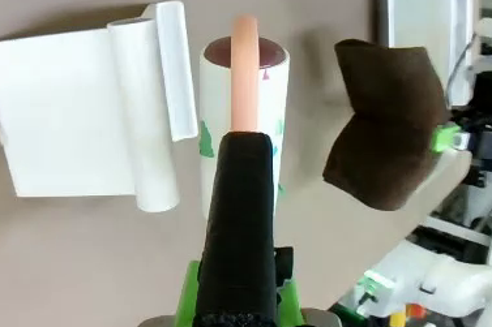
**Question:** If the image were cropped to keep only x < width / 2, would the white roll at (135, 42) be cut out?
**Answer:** no

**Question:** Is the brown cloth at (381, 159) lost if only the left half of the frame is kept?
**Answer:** yes

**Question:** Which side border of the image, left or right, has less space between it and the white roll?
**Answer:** left

